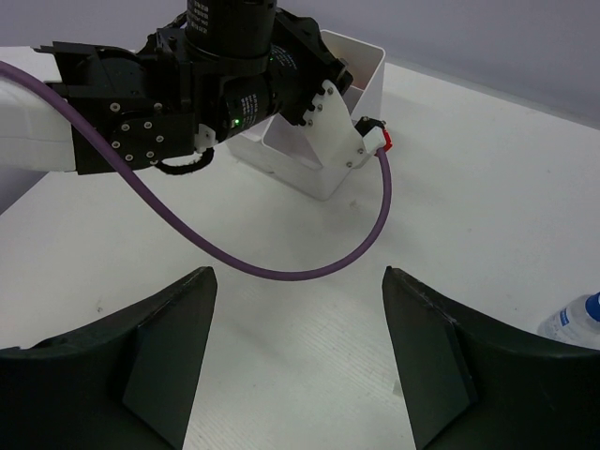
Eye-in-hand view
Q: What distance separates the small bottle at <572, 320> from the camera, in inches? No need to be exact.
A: That's 12 in.
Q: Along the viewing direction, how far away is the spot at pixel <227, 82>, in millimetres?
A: About 254 mm.
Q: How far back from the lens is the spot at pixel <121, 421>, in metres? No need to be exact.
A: Looks like 0.07 m.
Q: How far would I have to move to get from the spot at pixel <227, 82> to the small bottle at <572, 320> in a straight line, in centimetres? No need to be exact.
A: 34 cm
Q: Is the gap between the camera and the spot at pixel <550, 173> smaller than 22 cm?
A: no
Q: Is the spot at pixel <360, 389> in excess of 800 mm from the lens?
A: no
